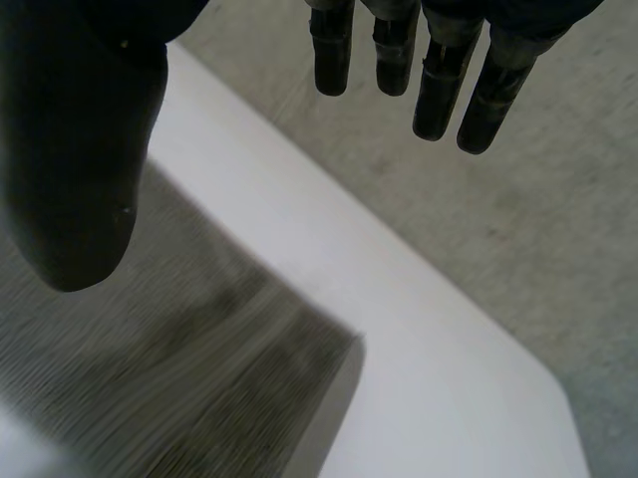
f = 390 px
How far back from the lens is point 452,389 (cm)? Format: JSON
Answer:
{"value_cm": 39.5}
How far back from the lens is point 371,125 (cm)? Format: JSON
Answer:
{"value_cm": 64.4}
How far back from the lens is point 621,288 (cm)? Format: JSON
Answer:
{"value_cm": 55.2}
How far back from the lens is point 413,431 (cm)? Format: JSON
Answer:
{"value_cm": 31.2}
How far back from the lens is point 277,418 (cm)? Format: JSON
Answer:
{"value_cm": 25.9}
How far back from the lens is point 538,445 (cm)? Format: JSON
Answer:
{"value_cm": 41.4}
